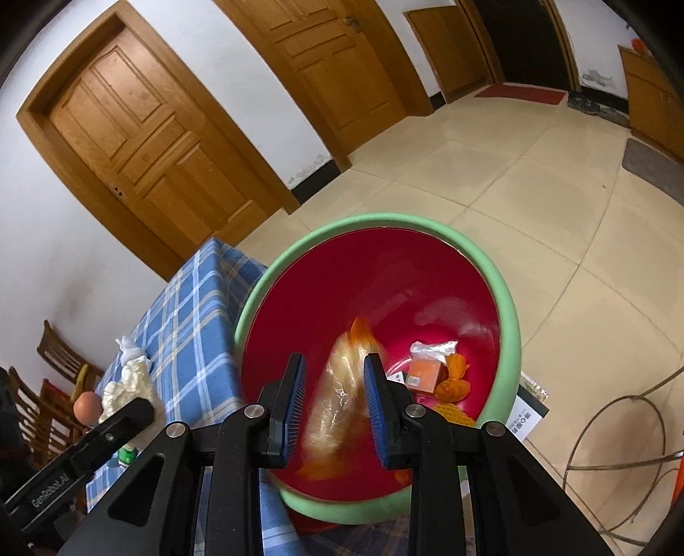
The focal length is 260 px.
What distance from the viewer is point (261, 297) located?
260mm

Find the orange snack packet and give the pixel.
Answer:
(338, 402)

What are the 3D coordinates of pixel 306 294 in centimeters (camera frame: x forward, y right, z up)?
(28.2, -3.2, -0.1)

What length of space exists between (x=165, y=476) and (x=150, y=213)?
1.87 m

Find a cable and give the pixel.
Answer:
(620, 428)

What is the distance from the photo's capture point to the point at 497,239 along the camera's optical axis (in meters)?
0.76

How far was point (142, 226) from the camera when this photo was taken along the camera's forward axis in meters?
1.37

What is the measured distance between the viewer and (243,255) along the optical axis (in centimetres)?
44.1

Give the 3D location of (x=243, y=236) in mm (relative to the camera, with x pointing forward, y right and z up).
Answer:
(1773, -656, 399)

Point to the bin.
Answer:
[509, 308]

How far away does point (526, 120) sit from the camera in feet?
3.40

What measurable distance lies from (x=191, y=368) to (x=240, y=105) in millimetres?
1475

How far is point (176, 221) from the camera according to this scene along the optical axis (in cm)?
150.0

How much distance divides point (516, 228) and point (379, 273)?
765 millimetres

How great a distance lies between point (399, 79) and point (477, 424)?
222.7 cm

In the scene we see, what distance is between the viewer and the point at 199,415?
0.595ft

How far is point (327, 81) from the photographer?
4.564 ft

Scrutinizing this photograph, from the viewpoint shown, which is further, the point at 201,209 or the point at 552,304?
the point at 201,209

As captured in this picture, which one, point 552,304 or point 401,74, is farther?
point 401,74

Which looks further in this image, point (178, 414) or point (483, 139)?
point (483, 139)
